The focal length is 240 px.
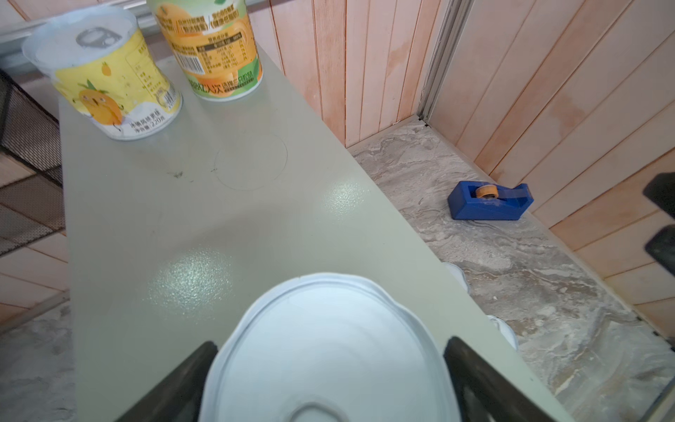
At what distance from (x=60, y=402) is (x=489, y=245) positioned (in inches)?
34.61

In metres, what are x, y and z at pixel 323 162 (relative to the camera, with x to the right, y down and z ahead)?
(-0.006, -0.041, 0.192)

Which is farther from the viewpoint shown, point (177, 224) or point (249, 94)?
point (249, 94)

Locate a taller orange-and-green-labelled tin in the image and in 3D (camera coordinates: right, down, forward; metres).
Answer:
(215, 48), at (-0.094, -0.130, 0.193)

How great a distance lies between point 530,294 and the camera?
1.568ft

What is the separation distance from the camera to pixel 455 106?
2.199 feet

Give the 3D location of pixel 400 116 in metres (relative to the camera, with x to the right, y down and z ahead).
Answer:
(0.217, -0.294, 0.737)

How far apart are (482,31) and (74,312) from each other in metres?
0.771

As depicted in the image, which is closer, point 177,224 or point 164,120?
point 177,224

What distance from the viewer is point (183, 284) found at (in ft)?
0.493

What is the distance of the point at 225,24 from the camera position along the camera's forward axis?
186mm

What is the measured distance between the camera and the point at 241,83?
22.4 centimetres

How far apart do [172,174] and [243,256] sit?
3.78 inches

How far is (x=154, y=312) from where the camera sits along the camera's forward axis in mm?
143

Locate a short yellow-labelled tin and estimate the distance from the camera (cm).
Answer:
(105, 83), 17.1 cm

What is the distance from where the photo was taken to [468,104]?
63.5 centimetres

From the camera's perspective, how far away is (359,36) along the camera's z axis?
0.487 metres

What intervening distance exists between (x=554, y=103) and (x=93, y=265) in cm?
73.8

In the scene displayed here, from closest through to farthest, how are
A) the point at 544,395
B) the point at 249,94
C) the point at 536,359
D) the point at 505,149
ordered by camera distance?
the point at 544,395 < the point at 249,94 < the point at 536,359 < the point at 505,149
